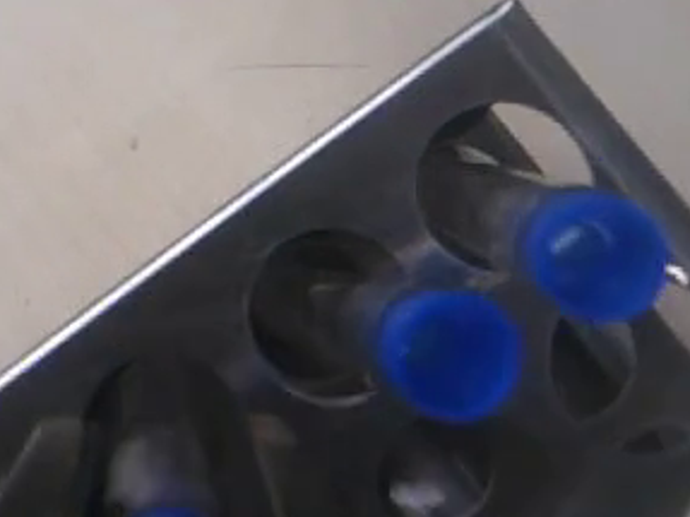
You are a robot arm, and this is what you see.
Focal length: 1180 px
Input: How far does the camera sit from point column 61, row 513 in centimeters?
Output: 9.3 cm
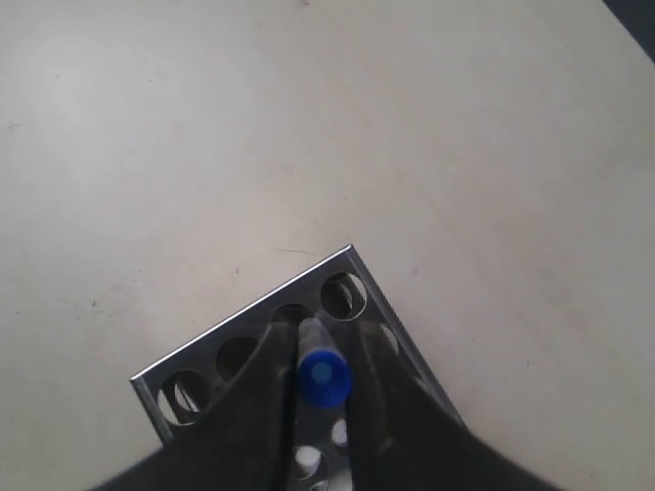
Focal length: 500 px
Input: How far does the camera sit from point column 340, row 451 in centimeters?
Output: 20.9 cm
